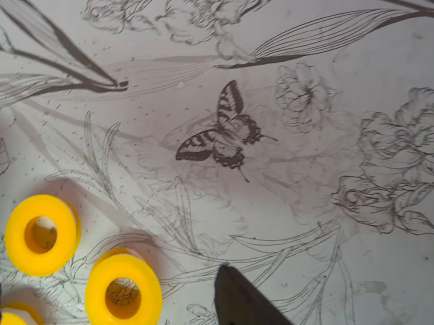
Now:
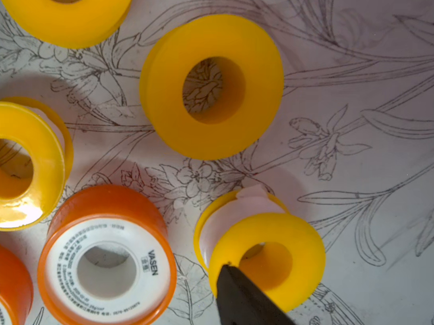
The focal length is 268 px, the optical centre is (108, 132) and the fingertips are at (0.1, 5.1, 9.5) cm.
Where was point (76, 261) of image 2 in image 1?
out of view
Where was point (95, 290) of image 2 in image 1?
out of view
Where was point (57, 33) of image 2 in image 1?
[36, 270]
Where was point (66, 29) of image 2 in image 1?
[41, 267]
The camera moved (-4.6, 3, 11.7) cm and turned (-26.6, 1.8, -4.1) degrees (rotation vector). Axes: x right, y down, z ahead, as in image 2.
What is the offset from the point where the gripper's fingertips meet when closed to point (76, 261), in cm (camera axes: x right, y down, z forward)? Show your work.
In image 1: out of view, so can't triangulate
Estimated depth ≈ 12.7 cm
Right of the camera ≈ -1.5 cm
Down from the camera ≈ 5.7 cm
Offset = (right, down, depth) - fingertips = (-1.5, 5.7, 12.7) - (0.1, 5.1, 9.5) = (-1.6, 0.6, 3.2) cm
Between the fingers? no
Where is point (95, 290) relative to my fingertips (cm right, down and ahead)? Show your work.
In image 1: out of view, so can't triangulate
Estimated depth ≈ 13.6 cm
Right of the camera ≈ -0.7 cm
Down from the camera ≈ 7.5 cm
Offset = (right, down, depth) - fingertips = (-0.7, 7.5, 13.6) - (0.1, 5.1, 9.5) = (-0.8, 2.4, 4.1) cm
Between the fingers? no
